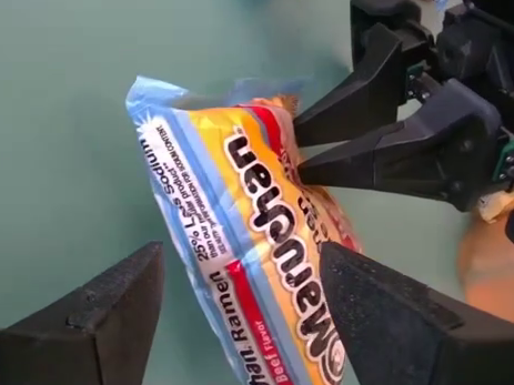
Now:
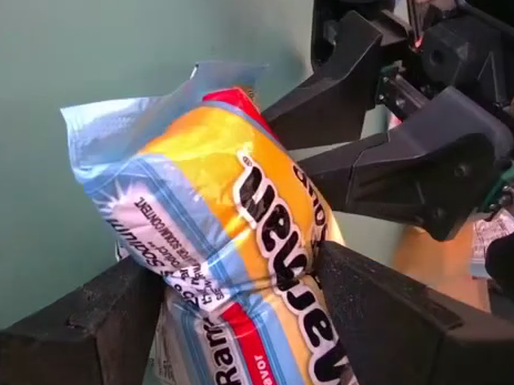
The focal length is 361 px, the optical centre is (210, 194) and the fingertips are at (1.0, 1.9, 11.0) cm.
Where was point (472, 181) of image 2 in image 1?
[476, 155]
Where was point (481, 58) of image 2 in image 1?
[485, 52]
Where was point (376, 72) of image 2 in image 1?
[403, 72]
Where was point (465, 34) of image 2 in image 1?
[469, 34]
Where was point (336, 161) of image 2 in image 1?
[361, 146]
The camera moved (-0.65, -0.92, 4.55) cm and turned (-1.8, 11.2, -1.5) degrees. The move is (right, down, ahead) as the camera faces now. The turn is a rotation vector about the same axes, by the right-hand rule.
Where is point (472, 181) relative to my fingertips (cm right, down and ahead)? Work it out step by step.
In image 1: (476, 155)
Lens distortion: small
Without the rotation = (476, 155) rotated by (1.8, -11.2, 1.5) degrees = (381, 154)
Disparity in x = 381 - 472 = -91 px
Pixels from centre = 381 - 210 = 171 px
Depth = (focal length × move right - pixels from centre × move ahead) / disparity = (361 × (-0.65) - 171 × 4.55) / (-91) = (-234.65 - 778.05) / (-91) = -1012.7 / (-91) = 11.1 cm
Right of the camera = (x - centre x) × depth / focal length = (472 - 210) × 11.1 / 361 = 8.1 cm
Down from the camera = (y - centre y) × depth / focal length = (181 - 194) × 11.1 / 361 = -0.4 cm
Offset = (right, down, depth) - fingertips = (8.1, -0.4, 11.1) - (1.0, 1.9, 11.0) = (7.1, -2.3, 0.1) cm
If I closed now, would that point be between the fingertips? no
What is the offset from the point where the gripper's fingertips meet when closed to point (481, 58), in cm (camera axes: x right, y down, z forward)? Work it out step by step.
In image 1: (485, 52)
Lens distortion: small
Without the rotation = (485, 52) rotated by (1.8, -11.2, 1.5) degrees = (392, 62)
Disparity in x = 392 - 481 = -89 px
Pixels from centre = 392 - 210 = 182 px
Depth = (focal length × move right - pixels from centre × move ahead) / disparity = (361 × (-0.65) - 182 × 4.55) / (-89) = (-234.65 - 828.1) / (-89) = -1062.75 / (-89) = 11.9 cm
Right of the camera ≈ 9.1 cm
Down from the camera ≈ -4.6 cm
Offset = (right, down, depth) - fingertips = (9.1, -4.6, 11.9) - (1.0, 1.9, 11.0) = (8.1, -6.5, 0.9) cm
If I closed now, would that point be between the fingertips? no
